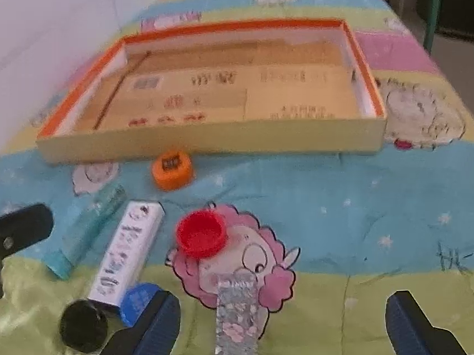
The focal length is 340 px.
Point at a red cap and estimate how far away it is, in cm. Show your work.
Position in the image: (199, 234)
Opposite edges: (176, 240), (226, 228)
Apparent span = sqrt((226 - 176)^2 + (240 - 228)^2) = 51 px
Physical span: about 3.2 cm
Distance = focal length * physical span / apparent span = 340 * 3.2 / 51 = 21.3 cm
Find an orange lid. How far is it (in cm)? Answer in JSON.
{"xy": [173, 169], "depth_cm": 23.8}
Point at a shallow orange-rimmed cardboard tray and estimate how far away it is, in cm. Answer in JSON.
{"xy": [213, 145], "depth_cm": 25.5}
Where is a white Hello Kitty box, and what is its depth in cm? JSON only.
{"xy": [127, 252], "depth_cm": 19.3}
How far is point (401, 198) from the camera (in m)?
0.229
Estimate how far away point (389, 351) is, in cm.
16.0
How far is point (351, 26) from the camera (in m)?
0.455
